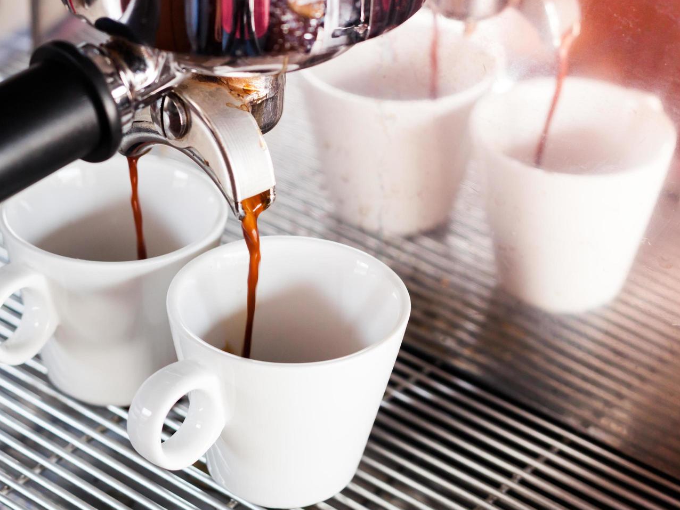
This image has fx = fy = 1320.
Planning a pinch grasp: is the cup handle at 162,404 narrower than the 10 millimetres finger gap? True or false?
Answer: false
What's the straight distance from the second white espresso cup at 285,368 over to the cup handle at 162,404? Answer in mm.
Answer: 33 millimetres
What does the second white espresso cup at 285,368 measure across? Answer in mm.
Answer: 67 millimetres
